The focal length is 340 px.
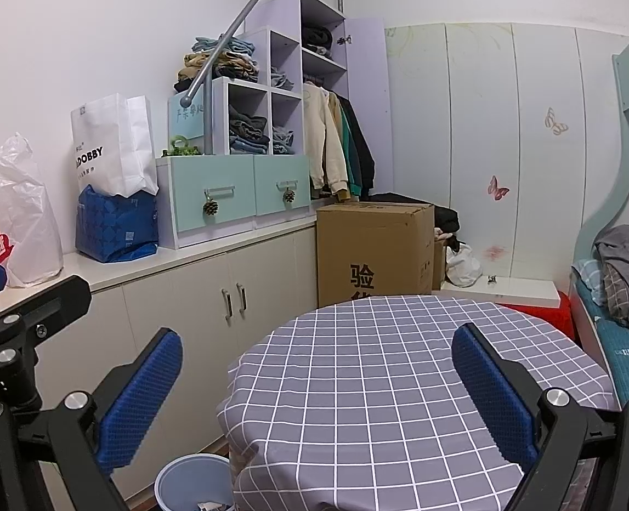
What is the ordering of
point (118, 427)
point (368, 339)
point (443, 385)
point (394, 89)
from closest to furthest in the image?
point (118, 427) → point (443, 385) → point (368, 339) → point (394, 89)

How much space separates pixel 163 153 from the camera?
1243 mm

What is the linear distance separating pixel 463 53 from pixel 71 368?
7.295ft

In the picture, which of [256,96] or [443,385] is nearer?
[443,385]

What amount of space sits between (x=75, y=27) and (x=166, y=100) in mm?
548

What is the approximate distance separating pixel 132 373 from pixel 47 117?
1.274 meters

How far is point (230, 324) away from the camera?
43.35 inches

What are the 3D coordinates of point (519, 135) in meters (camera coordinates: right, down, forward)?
(1.116, -0.636, 1.509)

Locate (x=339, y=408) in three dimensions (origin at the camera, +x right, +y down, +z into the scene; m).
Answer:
(0.032, 0.196, 0.400)

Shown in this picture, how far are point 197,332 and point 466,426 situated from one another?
0.842 m

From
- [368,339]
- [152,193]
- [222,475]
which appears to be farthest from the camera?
[152,193]

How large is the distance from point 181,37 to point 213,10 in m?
0.289

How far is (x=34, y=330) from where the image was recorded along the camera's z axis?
0.089 meters

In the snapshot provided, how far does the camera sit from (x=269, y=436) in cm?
34.9

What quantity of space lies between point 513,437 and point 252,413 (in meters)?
0.383

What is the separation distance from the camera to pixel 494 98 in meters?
1.528

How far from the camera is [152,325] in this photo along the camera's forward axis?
0.839m

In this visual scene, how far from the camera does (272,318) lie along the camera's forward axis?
1299 millimetres

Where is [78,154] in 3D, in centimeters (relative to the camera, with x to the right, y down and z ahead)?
(-74.3, -30.3, 83.8)

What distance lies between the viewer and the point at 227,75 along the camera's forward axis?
3.720 feet

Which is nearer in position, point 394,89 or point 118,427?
point 118,427

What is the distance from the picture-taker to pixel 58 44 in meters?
0.786

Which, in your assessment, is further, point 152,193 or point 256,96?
point 256,96
